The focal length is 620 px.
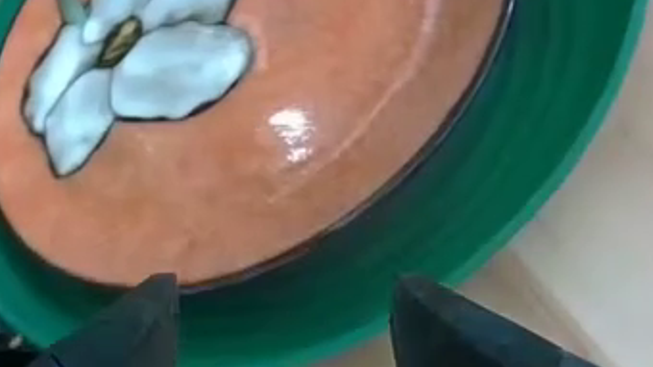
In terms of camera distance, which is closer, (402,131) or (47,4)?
(402,131)

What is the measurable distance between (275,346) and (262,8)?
132 millimetres

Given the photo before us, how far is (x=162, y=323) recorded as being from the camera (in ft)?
0.278

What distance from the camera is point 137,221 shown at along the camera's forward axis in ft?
0.668

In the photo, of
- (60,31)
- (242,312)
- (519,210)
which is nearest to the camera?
(519,210)

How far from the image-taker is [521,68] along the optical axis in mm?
188

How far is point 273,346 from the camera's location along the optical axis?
6.35 inches

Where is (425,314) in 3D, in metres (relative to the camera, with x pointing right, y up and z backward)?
(0.014, -0.019, -0.092)

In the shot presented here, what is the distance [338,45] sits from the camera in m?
0.216

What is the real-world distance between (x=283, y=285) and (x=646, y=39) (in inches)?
5.06

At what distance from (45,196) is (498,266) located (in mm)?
155

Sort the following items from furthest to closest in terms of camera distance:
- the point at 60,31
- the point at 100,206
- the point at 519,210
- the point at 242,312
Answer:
the point at 60,31 → the point at 100,206 → the point at 242,312 → the point at 519,210

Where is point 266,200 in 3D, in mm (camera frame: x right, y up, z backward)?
(-19, -5, -194)

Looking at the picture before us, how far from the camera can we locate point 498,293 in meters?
0.180

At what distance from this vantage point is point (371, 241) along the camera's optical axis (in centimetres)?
17.6

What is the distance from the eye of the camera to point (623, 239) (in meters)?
0.175

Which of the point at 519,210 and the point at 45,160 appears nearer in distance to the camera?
the point at 519,210

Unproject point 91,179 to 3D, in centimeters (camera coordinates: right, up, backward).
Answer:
(-8.7, 0.1, -22.1)

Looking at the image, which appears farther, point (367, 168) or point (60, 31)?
point (60, 31)

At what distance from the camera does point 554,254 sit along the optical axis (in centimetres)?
17.9

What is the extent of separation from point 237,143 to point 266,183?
0.87 inches

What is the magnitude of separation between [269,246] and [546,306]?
7.6 centimetres

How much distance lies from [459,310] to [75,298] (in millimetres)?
144
